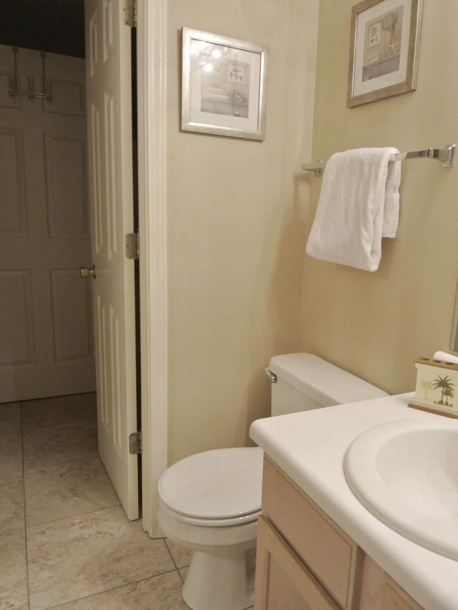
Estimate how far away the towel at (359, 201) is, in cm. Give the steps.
Edge pixels: (368, 147), (368, 271)
Real span ≈ 39.9 cm
Span in the image = 271 - 147 = 124 px
Focal length ≈ 460 px
Depth = focal length × real span / span in the image = 460 × 39.9 / 124 = 148.0 cm
